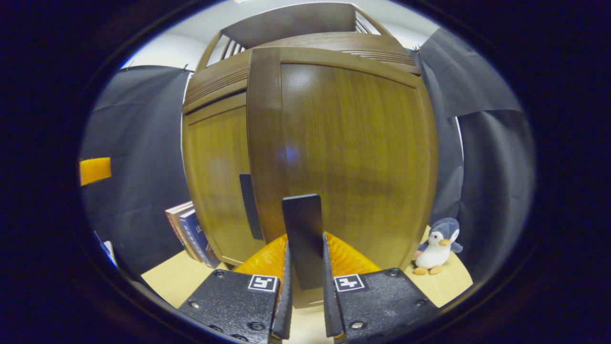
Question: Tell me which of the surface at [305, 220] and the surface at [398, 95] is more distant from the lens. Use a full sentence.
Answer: Seen from the camera, of the surface at [305, 220] and the surface at [398, 95] the further one is the surface at [398, 95].

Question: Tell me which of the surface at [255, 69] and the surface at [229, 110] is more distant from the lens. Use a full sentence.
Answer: Seen from the camera, of the surface at [255, 69] and the surface at [229, 110] the further one is the surface at [229, 110].

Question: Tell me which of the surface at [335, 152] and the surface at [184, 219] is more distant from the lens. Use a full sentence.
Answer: Seen from the camera, of the surface at [335, 152] and the surface at [184, 219] the further one is the surface at [184, 219].

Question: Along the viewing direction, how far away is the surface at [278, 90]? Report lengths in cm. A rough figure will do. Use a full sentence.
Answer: From the viewpoint of this photo, the surface at [278, 90] is 15 centimetres away.

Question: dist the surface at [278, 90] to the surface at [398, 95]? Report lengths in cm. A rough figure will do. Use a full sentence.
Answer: The 3D distance between the surface at [278, 90] and the surface at [398, 95] comes to 16 centimetres.

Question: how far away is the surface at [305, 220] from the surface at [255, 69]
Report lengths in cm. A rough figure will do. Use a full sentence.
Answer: The Euclidean distance from the surface at [255, 69] to the surface at [305, 220] measures 18 centimetres.

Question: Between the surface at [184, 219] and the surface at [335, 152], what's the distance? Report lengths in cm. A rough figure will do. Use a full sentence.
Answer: distance from the surface at [184, 219] to the surface at [335, 152] is roughly 47 centimetres

